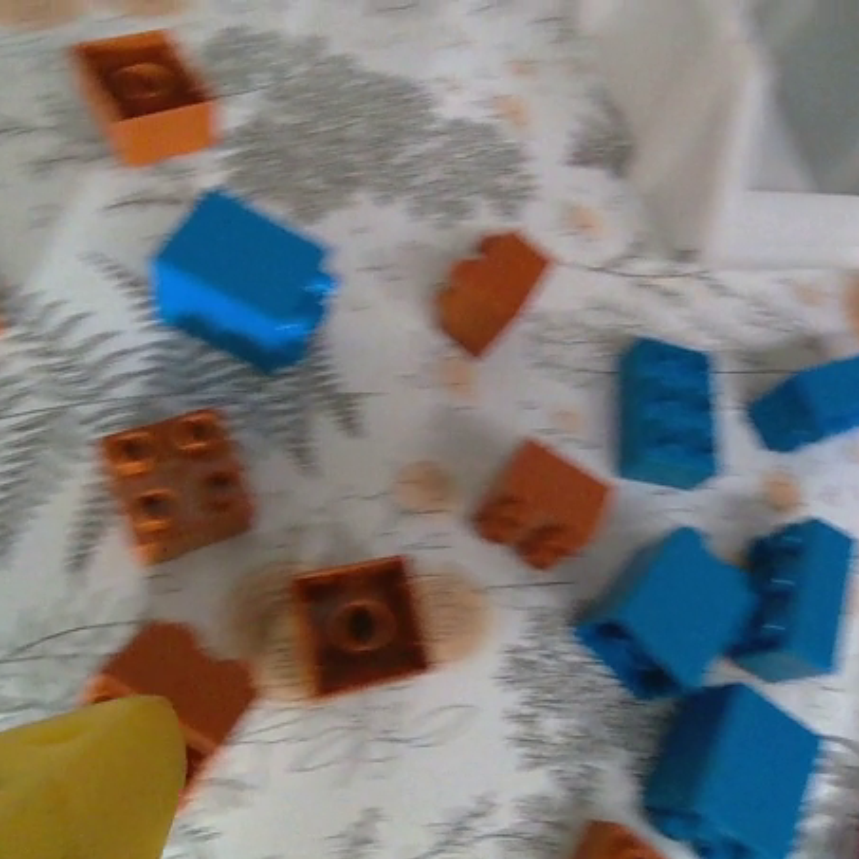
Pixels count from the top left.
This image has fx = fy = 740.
Which vertical edge of the picture, right or left, is nearest to the orange brick at column 173, row 469?
[A] right [B] left
B
Approaching the orange brick at column 173, row 469 to sweep it over to the blue brick at column 725, row 791: come at it from the left or right, in camera terms?
[A] left [B] right
A
Putting the blue lego at column 243, row 285 and the blue brick at column 725, row 791 in a lunchbox without changing their sideways order in the image, on which side does the blue brick at column 725, row 791 end up: left or right?
[A] right [B] left
A
